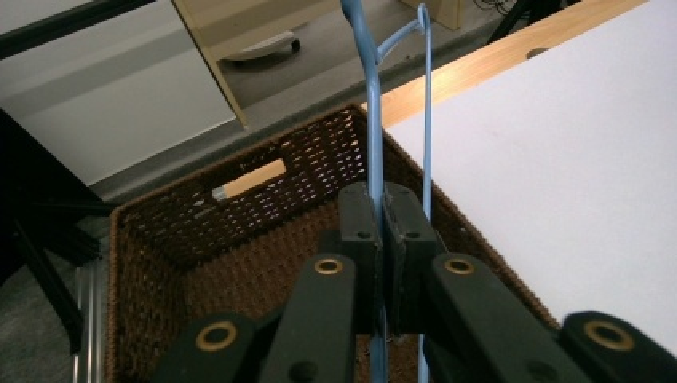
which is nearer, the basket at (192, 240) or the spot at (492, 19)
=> It's the basket at (192, 240).
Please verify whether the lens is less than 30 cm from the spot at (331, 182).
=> Nope
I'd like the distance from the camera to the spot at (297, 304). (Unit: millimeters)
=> It's roughly 61 mm from the lens.
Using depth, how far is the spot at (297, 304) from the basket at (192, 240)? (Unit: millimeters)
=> Somewhere around 350 mm.
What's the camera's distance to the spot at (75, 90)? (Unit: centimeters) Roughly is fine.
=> Estimated at 115 cm.
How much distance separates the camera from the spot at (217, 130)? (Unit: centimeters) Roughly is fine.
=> Around 155 cm.
